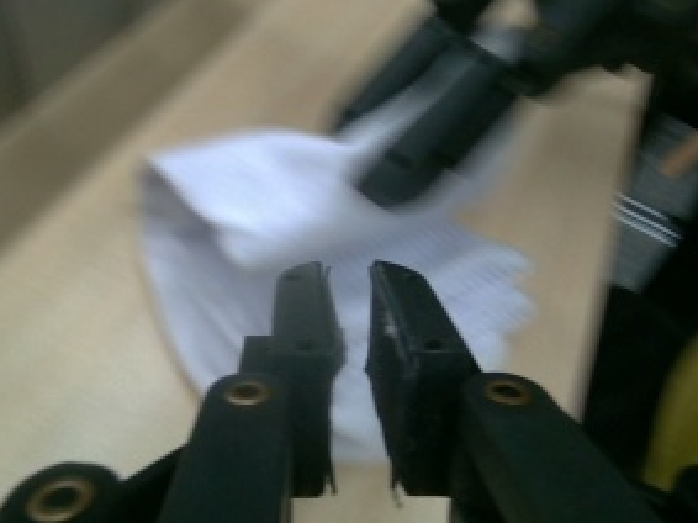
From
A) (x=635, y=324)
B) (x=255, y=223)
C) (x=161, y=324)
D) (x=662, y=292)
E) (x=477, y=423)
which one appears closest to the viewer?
(x=477, y=423)

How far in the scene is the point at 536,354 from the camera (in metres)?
0.181

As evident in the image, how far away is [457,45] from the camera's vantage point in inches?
5.14

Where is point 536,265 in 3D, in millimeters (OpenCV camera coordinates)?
(67, 2, 202)

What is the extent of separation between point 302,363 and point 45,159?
0.140 meters

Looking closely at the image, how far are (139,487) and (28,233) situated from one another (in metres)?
0.125

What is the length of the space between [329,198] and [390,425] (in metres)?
0.059

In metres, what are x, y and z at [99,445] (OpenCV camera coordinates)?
(-0.063, 0.047, 0.129)

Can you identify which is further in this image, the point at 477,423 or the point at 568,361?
the point at 568,361

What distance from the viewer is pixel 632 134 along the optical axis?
26.2 centimetres

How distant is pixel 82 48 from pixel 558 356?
19.7 cm

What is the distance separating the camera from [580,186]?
0.233 metres

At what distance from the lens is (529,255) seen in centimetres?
20.4

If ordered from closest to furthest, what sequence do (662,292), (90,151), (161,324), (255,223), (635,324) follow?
(255,223)
(161,324)
(90,151)
(635,324)
(662,292)

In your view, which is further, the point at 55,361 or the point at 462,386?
the point at 55,361

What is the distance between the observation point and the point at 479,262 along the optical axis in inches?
7.45

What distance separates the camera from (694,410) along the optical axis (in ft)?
0.732

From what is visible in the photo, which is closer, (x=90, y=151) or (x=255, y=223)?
(x=255, y=223)

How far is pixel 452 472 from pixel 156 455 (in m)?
0.086

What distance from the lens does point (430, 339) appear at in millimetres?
78

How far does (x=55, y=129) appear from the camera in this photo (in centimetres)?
17.4

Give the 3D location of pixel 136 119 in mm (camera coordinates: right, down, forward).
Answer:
(-77, -51, 187)
